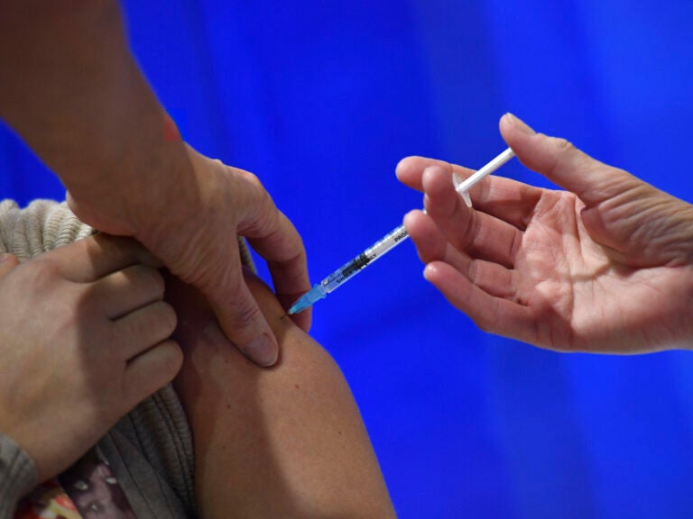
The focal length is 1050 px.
how wide the syringe barrel seen at x=364, y=259 is, in mm?
6 millimetres
Work out how far the syringe barrel seen at x=364, y=259 is from the camera's viewpoint.
A: 54 millimetres
B: 238 millimetres
C: 497 millimetres
D: 114 millimetres
C
